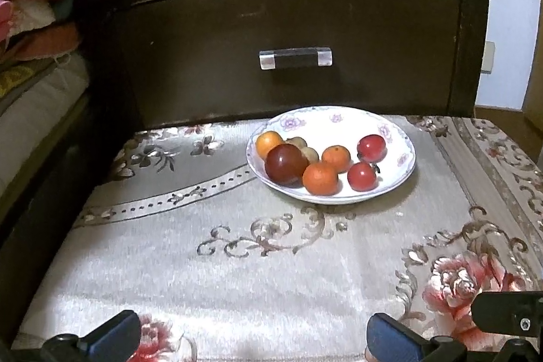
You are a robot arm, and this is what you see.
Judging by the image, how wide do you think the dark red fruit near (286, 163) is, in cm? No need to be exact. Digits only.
4

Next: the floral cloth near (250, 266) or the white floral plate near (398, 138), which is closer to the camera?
floral cloth

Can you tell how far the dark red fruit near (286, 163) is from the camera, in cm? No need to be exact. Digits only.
32

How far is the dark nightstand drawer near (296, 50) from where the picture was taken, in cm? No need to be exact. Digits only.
39

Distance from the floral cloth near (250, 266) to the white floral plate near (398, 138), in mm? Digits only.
222

